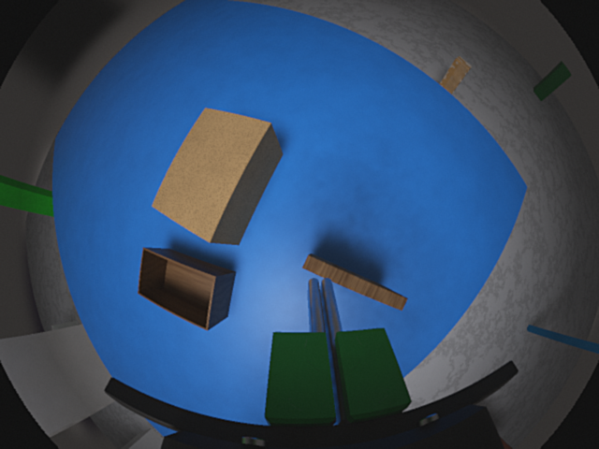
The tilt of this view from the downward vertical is 9°.
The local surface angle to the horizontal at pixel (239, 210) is 90°.
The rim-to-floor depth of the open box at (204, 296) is 6.4 cm.
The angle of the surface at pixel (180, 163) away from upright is 90°.
